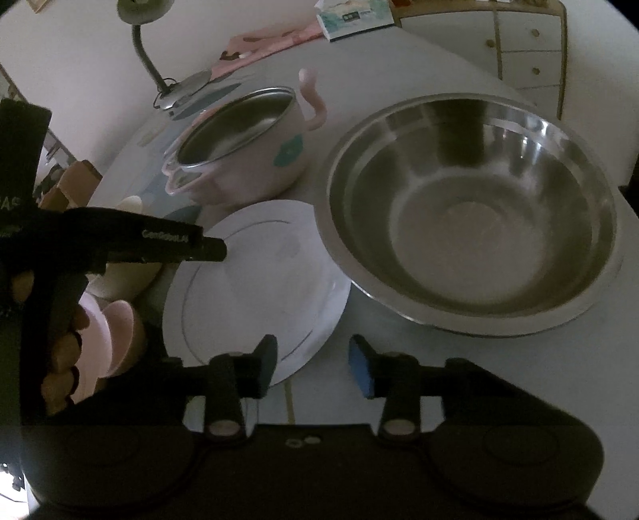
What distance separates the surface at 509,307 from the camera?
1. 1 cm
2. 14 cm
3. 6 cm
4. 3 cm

2.

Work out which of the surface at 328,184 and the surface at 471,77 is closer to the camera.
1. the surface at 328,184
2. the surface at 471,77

1.

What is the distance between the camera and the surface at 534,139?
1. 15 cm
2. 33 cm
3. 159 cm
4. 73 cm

1.

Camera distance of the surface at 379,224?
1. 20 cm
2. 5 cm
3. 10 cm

1.

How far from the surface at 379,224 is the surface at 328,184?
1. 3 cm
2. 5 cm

2.

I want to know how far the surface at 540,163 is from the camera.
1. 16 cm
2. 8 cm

1.

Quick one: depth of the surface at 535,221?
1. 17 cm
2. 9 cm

1.

